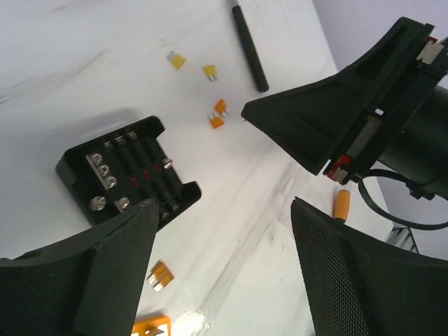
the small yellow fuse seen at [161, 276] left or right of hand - left
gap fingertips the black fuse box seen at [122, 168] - 10.3 cm
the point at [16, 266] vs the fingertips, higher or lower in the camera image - lower
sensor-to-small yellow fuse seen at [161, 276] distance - 23.8 cm
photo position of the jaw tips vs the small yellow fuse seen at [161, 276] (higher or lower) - higher
